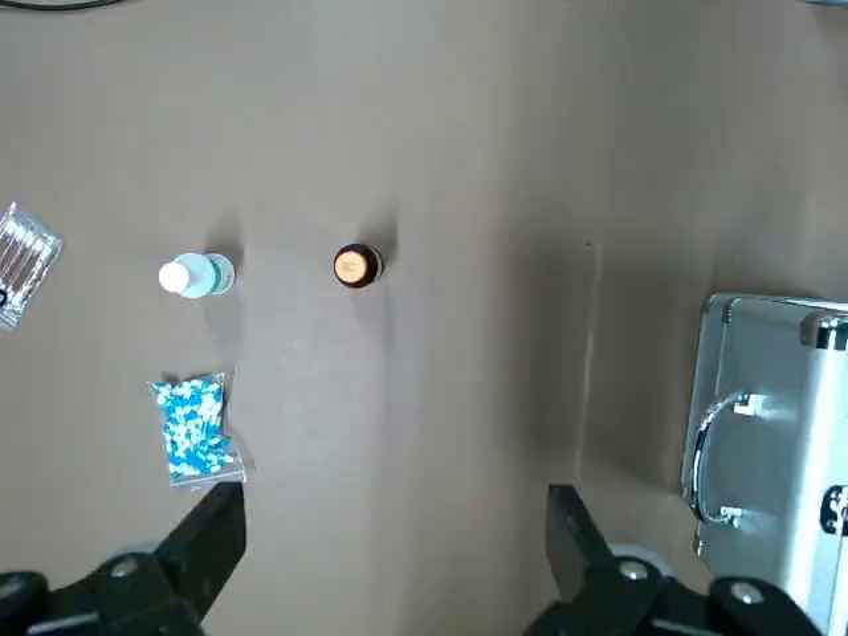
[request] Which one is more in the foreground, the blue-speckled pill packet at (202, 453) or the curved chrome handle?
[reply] The curved chrome handle
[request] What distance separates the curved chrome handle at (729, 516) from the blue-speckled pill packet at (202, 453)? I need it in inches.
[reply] Approximately 21.5 inches
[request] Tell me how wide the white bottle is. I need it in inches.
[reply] Approximately 1.7 inches
